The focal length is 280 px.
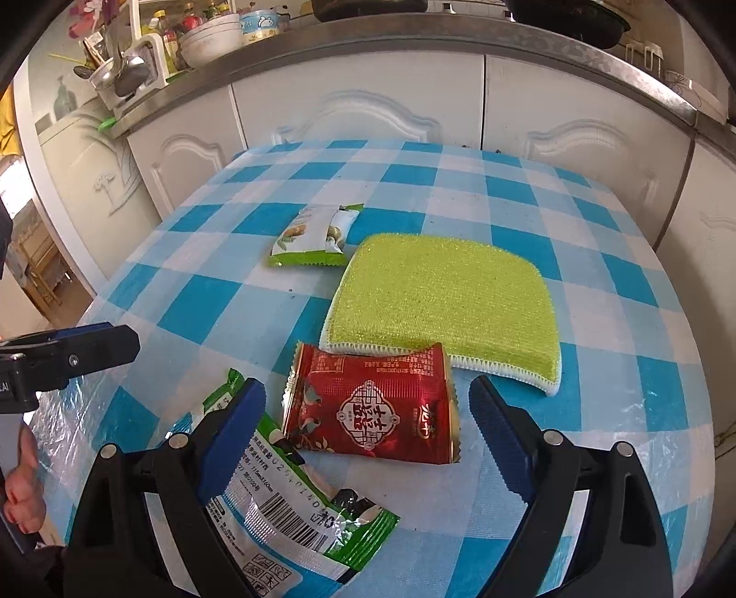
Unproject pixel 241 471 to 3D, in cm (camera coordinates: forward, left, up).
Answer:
(9.4, 5.4, -6.9)

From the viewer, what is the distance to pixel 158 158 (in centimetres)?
47.2

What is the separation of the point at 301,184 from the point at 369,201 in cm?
9.4

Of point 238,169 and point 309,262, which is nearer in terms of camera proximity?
point 309,262

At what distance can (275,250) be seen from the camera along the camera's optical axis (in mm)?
191

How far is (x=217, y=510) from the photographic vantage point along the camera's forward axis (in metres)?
0.081

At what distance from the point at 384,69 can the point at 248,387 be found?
1.378 feet

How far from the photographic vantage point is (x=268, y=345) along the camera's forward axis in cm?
15.5

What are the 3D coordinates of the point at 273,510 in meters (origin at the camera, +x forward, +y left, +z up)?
(0.083, 0.037, -0.079)

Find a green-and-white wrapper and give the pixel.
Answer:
[313,234]

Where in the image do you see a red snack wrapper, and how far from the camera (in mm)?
(372,409), 109 mm

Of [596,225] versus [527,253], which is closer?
[527,253]

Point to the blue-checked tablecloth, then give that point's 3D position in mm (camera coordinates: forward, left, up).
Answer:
(207, 294), at (187, 122, 8)

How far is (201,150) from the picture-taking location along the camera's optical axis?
1.479ft

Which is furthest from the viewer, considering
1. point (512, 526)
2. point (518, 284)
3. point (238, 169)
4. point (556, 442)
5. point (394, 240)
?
point (238, 169)

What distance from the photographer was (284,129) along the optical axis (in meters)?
0.401

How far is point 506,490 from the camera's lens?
0.314 ft

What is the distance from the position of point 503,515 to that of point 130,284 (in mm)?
339

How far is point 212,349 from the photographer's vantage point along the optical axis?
0.155m
